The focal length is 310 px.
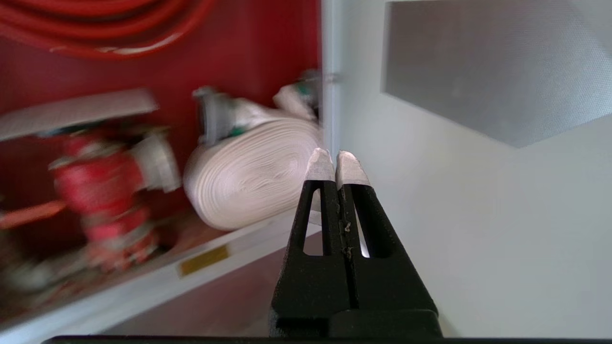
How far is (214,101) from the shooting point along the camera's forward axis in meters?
0.52

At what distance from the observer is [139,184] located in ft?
1.63

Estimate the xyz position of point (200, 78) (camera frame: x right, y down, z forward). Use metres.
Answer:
(-0.202, -0.178, 0.578)

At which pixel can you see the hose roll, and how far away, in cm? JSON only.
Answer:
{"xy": [248, 177], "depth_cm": 59.1}

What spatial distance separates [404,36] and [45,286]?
663mm

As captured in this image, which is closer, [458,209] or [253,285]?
[458,209]

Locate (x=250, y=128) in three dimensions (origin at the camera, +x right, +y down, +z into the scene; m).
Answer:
(-0.106, -0.082, 0.574)

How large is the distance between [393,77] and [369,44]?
0.223ft

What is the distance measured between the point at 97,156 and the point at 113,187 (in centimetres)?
5.0

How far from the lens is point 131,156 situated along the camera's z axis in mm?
485

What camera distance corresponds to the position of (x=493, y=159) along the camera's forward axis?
0.36 meters

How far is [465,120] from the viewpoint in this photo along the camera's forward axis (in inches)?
14.64

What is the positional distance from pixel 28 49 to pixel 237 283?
1.679 feet

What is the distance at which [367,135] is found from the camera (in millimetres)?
534

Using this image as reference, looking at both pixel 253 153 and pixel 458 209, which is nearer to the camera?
pixel 458 209

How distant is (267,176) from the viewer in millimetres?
613

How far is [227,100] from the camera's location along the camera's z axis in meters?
0.54
